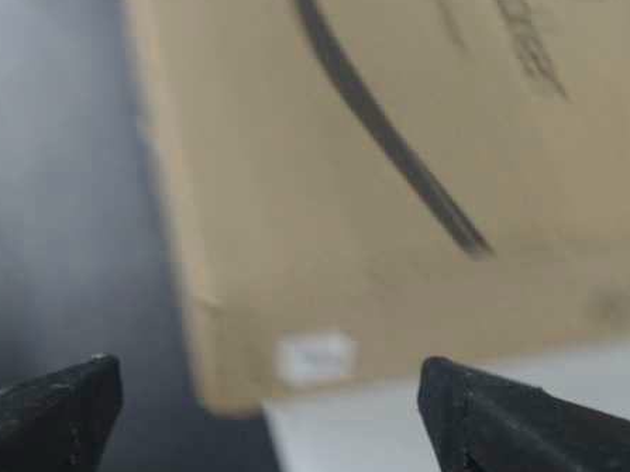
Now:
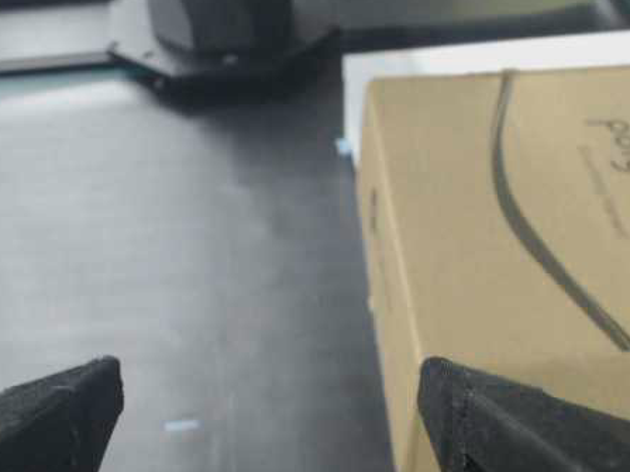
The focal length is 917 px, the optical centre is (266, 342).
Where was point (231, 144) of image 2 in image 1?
out of view
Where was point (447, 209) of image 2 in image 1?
[226, 27]
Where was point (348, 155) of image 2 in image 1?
out of view
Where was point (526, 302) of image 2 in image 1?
[337, 179]
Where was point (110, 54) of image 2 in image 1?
out of view
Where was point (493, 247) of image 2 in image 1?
[292, 89]
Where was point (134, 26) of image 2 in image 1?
out of view
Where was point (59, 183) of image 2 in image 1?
out of view
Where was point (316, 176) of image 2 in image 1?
out of view
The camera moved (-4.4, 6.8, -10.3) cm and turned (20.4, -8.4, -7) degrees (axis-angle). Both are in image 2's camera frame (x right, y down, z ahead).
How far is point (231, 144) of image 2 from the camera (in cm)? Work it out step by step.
Match in image 1: out of view, so can't triangulate
Depth by eye ≈ 68.0 cm
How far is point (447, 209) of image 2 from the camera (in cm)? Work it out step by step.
Match in image 1: (226, 27)
Lens distortion: small
Without the rotation = (226, 27) rotated by (-20.4, 8.4, 7) degrees = (378, 370)
Disparity in y = 370 − 209 = 161 px
Pixels from centre = 370 − 342 = 28 px
Depth = (focal length × move down − pixels from centre × move ahead) ÷ disparity = (917 × 6.8 − 28 × (-10.3)) ÷ 161 = (6235.6 − (-288.4)) ÷ 161 = 6524 ÷ 161 = 40.5 cm
